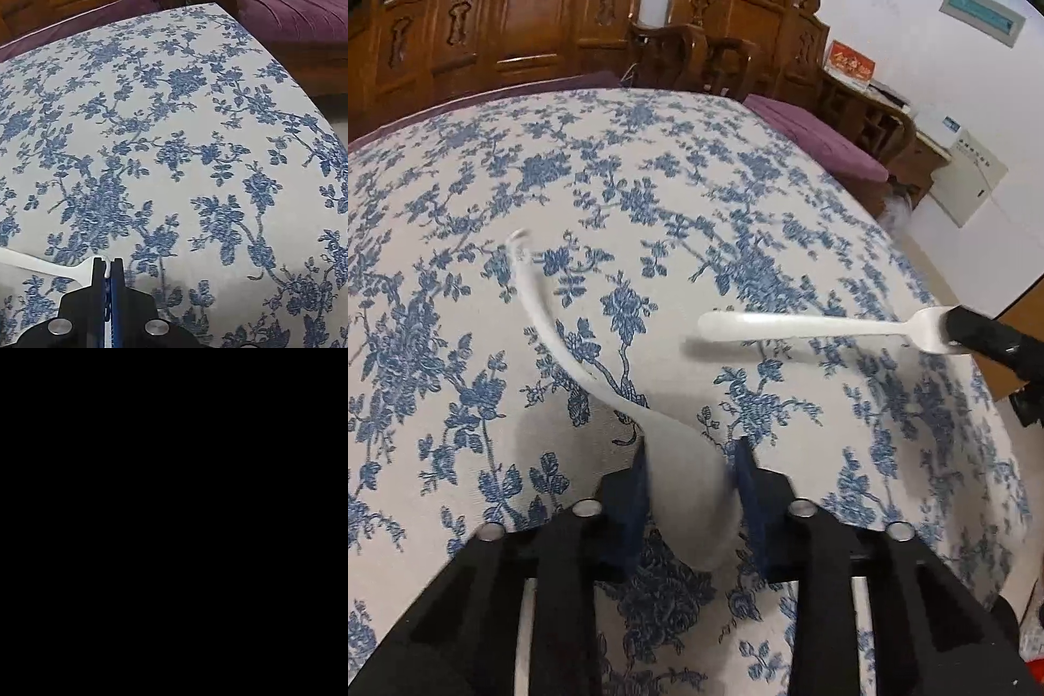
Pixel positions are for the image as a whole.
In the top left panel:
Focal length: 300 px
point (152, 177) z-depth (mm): 259
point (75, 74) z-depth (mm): 418
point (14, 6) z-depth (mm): 974
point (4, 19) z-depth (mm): 995
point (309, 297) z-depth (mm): 173
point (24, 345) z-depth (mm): 61
